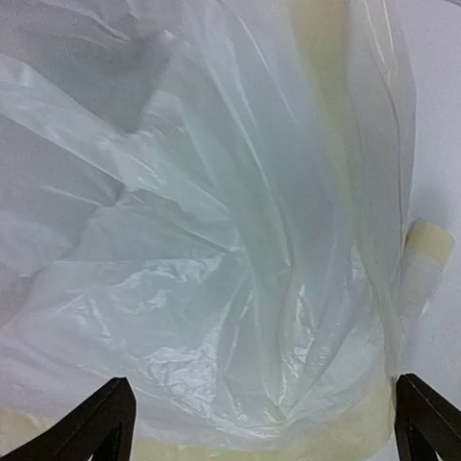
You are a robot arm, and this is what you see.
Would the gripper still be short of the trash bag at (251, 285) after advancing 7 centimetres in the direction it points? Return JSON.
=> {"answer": true}
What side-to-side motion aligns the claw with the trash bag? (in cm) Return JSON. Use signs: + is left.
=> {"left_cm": 0.8}
